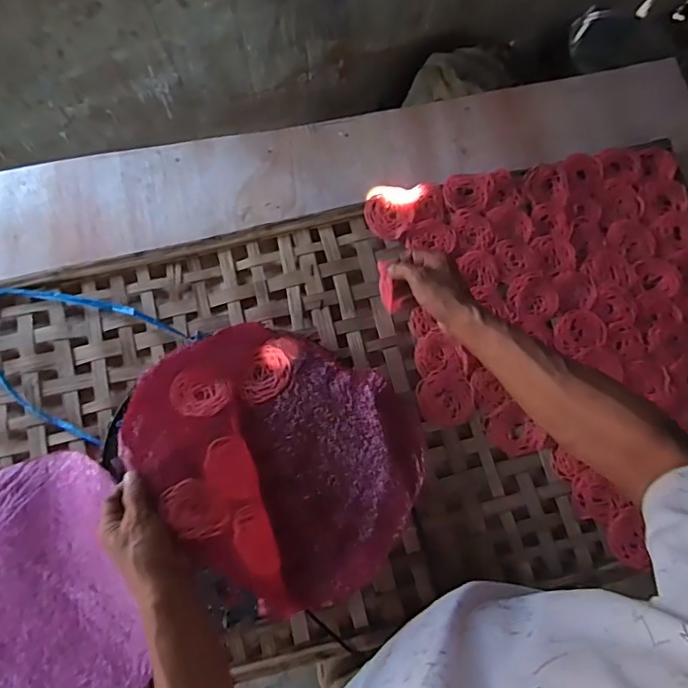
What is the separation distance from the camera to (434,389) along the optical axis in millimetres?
697

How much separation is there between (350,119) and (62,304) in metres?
0.533

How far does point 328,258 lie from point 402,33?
83.5 centimetres

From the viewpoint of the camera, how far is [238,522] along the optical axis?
1.838 feet

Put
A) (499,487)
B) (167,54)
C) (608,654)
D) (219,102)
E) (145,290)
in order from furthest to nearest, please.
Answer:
(219,102), (167,54), (145,290), (499,487), (608,654)

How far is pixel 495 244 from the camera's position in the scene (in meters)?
0.747

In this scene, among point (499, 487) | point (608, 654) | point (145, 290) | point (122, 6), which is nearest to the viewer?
point (608, 654)

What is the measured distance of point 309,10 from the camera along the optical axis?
1127mm

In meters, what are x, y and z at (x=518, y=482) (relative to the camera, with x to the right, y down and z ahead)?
(0.232, 0.184, 0.666)

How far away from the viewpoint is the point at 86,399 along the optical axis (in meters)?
0.705

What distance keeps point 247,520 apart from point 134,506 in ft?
0.421

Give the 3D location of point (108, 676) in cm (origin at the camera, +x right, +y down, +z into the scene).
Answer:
(-28.5, 40.2, 60.7)

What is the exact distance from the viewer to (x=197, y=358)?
0.658m

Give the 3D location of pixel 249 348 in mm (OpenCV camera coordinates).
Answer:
(-129, 6, 681)

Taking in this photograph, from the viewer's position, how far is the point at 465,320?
53.7cm

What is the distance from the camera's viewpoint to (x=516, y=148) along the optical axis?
822 millimetres

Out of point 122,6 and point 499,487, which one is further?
point 122,6

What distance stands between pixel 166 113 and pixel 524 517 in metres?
1.178

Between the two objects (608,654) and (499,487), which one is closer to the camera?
(608,654)

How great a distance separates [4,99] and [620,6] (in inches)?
66.51

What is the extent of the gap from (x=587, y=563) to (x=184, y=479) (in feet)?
1.664

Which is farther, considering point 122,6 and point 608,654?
point 122,6

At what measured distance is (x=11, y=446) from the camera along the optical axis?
68.4cm
